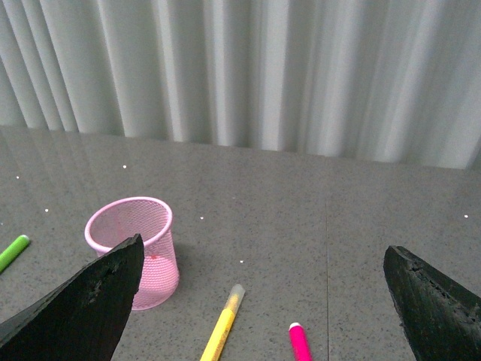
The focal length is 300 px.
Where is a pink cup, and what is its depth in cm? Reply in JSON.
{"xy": [146, 216], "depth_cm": 35.1}
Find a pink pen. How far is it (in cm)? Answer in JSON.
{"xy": [296, 331], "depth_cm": 30.2}
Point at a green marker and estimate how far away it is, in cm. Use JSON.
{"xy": [19, 244], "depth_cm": 40.9}
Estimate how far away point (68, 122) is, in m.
0.771
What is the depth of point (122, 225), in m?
0.353
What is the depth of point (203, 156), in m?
0.659
